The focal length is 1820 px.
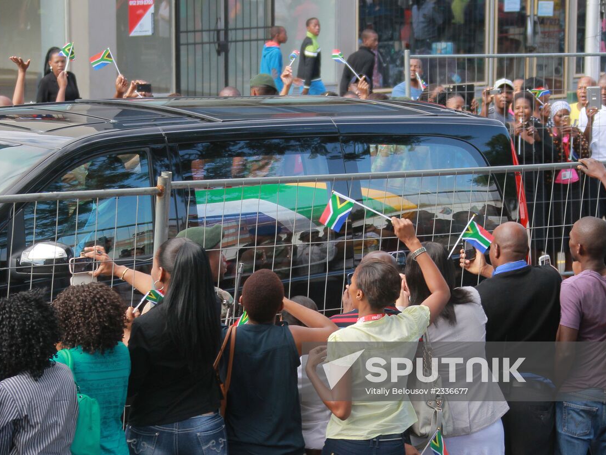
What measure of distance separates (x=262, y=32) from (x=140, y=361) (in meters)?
24.1

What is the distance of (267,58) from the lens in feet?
89.4

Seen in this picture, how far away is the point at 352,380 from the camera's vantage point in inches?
286

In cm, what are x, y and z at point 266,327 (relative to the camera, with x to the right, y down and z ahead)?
(-15, 41, 740)

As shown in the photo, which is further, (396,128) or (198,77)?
(198,77)

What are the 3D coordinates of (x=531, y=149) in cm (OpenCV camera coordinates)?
(224, -76, 1787)

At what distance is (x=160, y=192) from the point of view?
8.16 metres

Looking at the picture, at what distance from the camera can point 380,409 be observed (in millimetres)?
7459

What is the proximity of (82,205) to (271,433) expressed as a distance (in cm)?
191

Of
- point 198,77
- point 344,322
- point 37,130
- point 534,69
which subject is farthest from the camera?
point 198,77

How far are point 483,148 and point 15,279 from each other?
368 cm

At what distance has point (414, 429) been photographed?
7809 mm

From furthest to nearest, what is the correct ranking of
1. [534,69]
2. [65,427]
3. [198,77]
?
[198,77], [534,69], [65,427]

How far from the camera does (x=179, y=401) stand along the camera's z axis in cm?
720

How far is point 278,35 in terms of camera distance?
27.1 metres

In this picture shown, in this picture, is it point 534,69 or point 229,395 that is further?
point 534,69

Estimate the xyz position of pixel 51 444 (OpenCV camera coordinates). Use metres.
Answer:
(-0.91, 0.79, 6.60)

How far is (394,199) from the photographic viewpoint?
1010cm

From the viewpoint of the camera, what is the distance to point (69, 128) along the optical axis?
9.55m

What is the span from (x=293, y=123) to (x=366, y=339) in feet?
10.5

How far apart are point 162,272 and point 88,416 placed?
2.81 feet

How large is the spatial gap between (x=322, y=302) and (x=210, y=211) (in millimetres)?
792

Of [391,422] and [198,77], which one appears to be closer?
[391,422]
